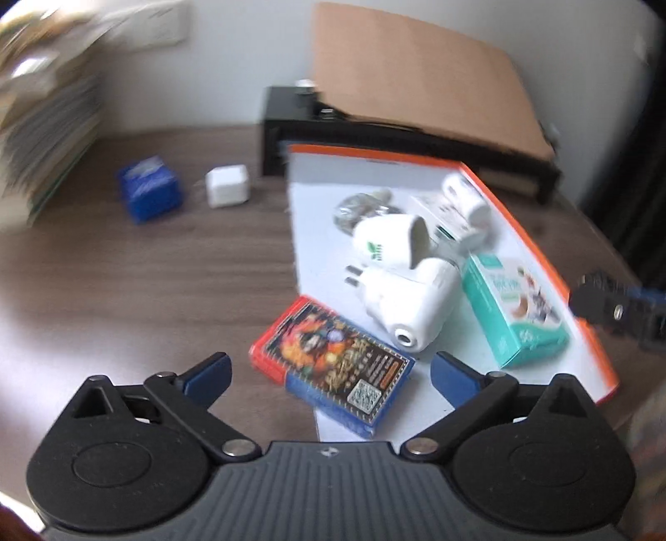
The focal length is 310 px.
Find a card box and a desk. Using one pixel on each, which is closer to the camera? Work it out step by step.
Card box: pixel (331, 364), depth ~ 17.8 cm
Desk: pixel (145, 283), depth ~ 22.6 cm
Comparison: 17.8 < 22.6
Closer: card box
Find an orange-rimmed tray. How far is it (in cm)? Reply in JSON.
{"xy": [522, 235], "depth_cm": 27.2}
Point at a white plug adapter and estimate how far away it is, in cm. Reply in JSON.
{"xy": [412, 307], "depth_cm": 19.4}
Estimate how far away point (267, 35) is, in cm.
37.7
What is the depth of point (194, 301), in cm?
22.2
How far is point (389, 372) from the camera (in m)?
0.18
